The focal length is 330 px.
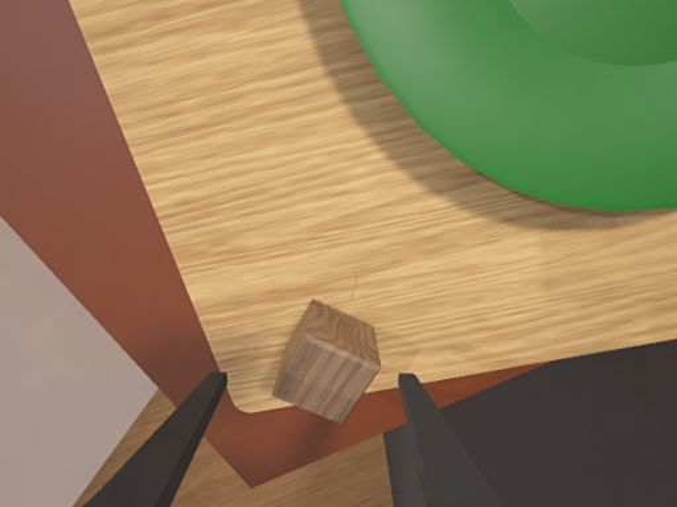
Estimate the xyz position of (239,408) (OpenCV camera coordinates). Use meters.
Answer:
(-0.052, 0.082, 0.176)

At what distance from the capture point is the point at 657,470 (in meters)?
0.373

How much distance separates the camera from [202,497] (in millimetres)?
1191

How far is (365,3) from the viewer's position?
10.3 centimetres

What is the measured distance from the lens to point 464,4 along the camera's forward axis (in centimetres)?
11.0

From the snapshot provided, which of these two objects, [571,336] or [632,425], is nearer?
[571,336]

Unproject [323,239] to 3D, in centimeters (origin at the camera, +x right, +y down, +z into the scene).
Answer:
(-0.7, -0.6, 14.5)

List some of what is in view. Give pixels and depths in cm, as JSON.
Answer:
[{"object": "block", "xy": [328, 362], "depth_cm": 12.7}]

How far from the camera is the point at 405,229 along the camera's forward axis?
14.4cm

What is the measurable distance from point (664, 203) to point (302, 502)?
143.2 cm

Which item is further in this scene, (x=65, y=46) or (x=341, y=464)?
(x=341, y=464)

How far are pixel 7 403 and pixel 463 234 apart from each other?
413 mm

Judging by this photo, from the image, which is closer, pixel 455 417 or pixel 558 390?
pixel 558 390

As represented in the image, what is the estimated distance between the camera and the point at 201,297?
15.5 cm

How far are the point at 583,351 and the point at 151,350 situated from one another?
0.213 meters

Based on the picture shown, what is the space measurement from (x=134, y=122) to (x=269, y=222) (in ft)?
0.210

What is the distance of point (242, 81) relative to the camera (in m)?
0.125

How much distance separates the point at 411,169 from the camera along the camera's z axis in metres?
0.135
